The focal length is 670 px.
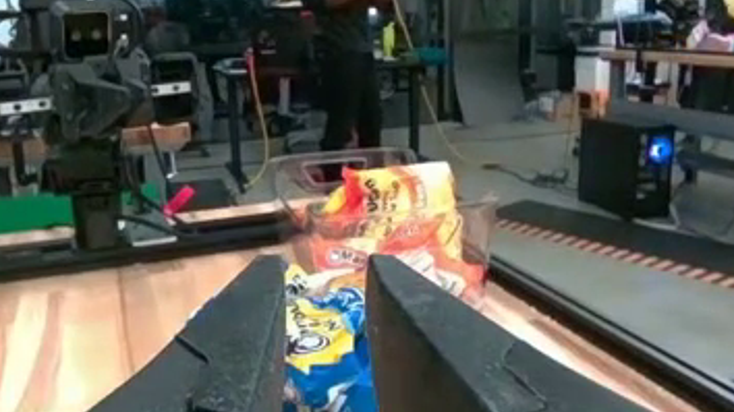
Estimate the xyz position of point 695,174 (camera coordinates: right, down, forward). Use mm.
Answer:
(1761, -173, 3912)

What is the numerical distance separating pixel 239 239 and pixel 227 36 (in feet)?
13.560

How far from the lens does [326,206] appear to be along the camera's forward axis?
0.594 meters

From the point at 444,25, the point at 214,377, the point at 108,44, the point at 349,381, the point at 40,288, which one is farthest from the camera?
the point at 444,25

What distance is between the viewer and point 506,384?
0.230 feet

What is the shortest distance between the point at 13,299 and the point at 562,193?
371.4 centimetres

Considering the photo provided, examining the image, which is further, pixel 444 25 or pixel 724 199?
pixel 444 25

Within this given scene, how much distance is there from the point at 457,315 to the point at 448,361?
0.036 feet

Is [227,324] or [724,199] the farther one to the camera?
[724,199]

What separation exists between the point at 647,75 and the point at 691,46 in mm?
491

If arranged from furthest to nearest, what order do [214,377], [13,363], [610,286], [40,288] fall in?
[610,286]
[40,288]
[13,363]
[214,377]

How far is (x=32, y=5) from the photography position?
1.904 feet

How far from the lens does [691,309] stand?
8.490ft

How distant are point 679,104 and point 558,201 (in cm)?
77.8

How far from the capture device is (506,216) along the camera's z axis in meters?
3.698

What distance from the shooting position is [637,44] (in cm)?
380.3

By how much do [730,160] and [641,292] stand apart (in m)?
1.224

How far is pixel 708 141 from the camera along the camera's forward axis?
12.031 feet

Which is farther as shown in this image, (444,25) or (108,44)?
(444,25)

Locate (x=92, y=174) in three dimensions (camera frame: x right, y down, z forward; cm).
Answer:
(-29.1, -3.3, 68.9)

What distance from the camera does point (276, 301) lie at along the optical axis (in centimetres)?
8.8

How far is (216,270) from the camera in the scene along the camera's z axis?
71.2cm

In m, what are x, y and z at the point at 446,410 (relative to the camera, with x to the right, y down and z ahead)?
(0.008, 0.023, 0.077)
